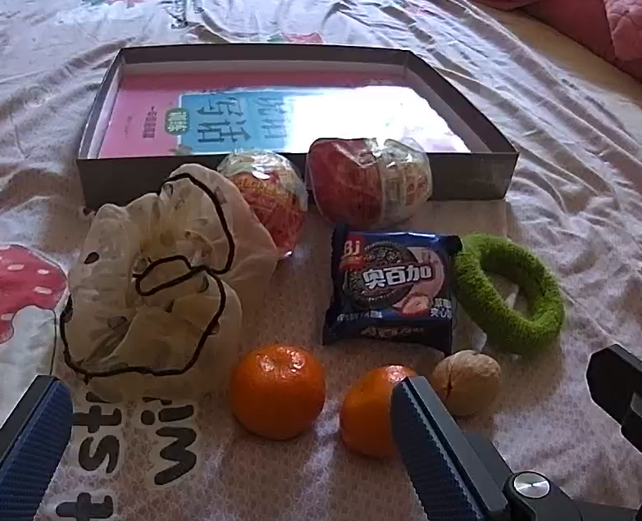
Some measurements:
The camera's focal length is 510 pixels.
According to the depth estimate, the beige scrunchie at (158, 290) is 20.6 centimetres from the camera.
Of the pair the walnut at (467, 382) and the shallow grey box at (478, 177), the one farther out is the shallow grey box.
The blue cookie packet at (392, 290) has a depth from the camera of 24.2 centimetres.
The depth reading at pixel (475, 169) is 34.1 centimetres.
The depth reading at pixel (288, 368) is 20.2 centimetres.
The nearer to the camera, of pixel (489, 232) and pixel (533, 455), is pixel (533, 455).
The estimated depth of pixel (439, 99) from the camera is 45.5 centimetres.
